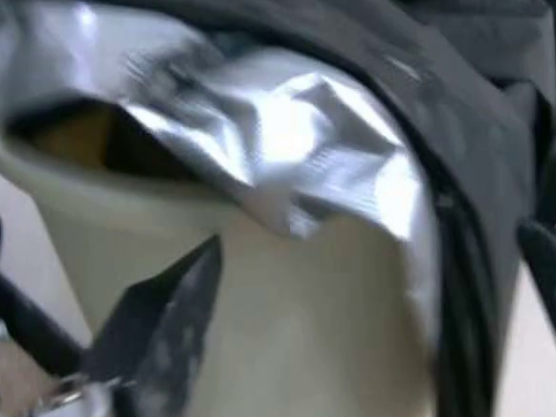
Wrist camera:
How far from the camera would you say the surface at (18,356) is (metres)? 0.675
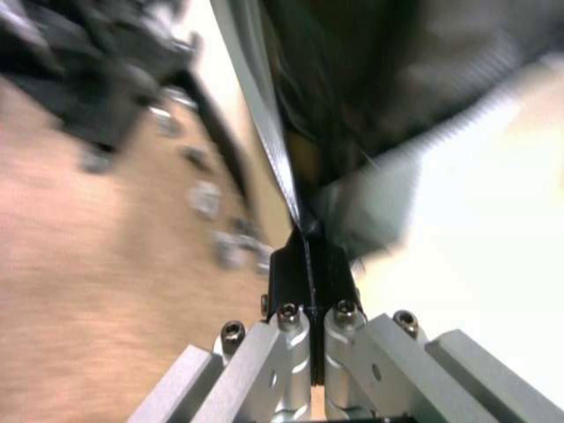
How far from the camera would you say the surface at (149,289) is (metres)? 0.356
